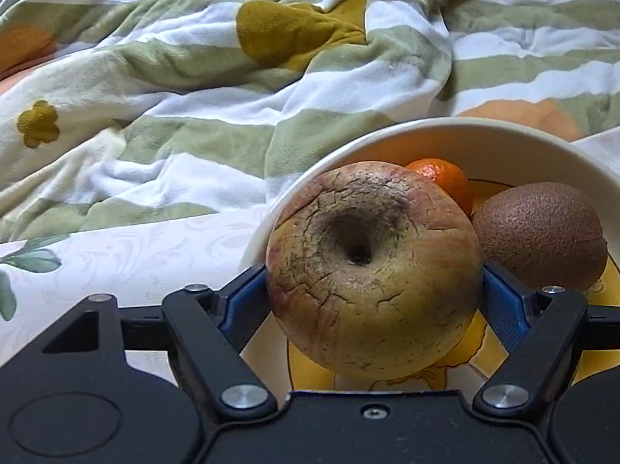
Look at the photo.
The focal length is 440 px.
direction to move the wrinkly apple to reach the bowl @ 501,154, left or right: right
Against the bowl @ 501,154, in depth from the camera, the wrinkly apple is closer.
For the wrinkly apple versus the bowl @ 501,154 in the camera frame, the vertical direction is down.
